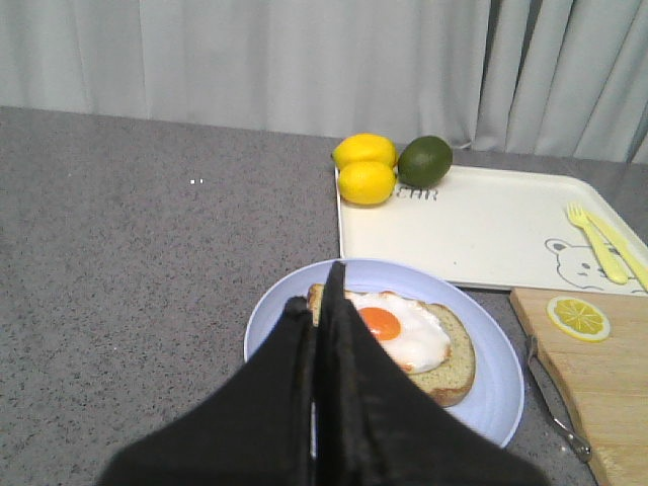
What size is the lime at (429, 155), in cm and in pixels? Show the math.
Physical size ≈ 7.7 cm
Edges: (403, 182), (444, 141)
Size in the image = √((444 − 403)² + (182 − 141)²) = 58 px
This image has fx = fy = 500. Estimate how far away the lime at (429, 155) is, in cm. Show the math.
Distance = focal length × physical size / size in the image = 500 × 7.7 / 58 = 66.4 cm
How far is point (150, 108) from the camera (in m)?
0.778
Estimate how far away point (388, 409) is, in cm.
7.2
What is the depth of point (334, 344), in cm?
9.8
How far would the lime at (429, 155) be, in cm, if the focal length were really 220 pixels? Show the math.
Distance = focal length × physical size / size in the image = 220 × 7.7 / 58 = 29.2 cm
